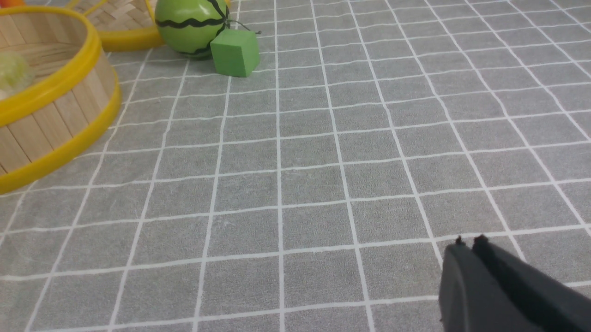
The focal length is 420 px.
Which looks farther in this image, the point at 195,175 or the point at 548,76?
the point at 548,76

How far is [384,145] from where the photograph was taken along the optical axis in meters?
0.329

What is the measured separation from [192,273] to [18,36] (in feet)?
1.198

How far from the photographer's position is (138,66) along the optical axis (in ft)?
1.498

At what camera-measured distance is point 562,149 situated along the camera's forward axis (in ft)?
1.017

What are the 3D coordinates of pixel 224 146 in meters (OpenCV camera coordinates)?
(-0.065, -0.023, 0.344)

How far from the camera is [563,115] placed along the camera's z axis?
1.112 feet

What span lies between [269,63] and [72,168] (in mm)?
214

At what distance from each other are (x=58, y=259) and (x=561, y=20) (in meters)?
0.530

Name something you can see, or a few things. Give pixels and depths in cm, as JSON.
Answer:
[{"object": "steamer", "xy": [56, 92], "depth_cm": 31.9}]

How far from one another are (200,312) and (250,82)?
24.7 centimetres

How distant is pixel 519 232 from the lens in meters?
0.259

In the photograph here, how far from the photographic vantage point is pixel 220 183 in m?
0.311

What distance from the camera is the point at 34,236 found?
0.286 meters

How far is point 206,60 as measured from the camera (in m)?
0.458

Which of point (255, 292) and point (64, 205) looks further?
point (64, 205)

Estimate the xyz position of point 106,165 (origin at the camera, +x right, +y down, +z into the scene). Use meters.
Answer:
(-0.158, -0.007, 0.337)

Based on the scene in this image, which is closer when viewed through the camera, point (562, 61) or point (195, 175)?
point (195, 175)
